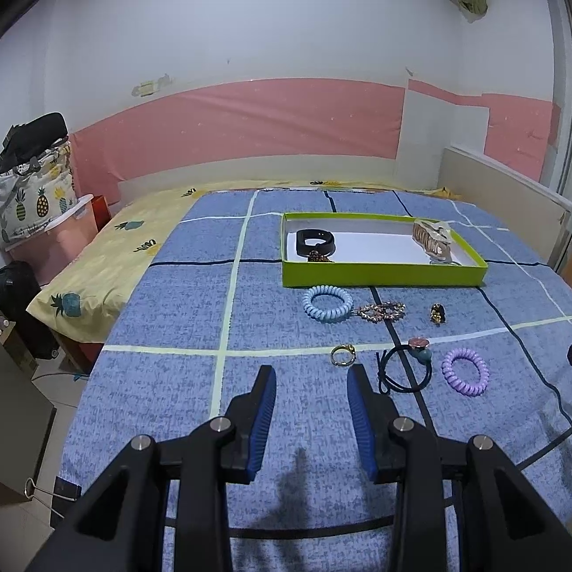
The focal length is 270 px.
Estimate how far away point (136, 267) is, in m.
0.783
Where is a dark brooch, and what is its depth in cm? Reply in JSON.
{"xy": [438, 314], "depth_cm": 26.5}
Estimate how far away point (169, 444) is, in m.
0.069
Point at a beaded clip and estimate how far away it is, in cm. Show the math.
Location: (380, 311)
Edges: (356, 314), (405, 311)
Apparent size = √((405 - 356)² + (314 - 311)²) = 49 px
True size ≈ 5.2 cm
Depth = focal length · true size / apparent size = 270 · 5.2 / 49 = 28.7 cm
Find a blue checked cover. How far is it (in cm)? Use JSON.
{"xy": [270, 308], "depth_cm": 27.7}
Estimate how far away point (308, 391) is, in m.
0.204
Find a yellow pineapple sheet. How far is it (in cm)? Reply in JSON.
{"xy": [108, 264], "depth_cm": 79.6}
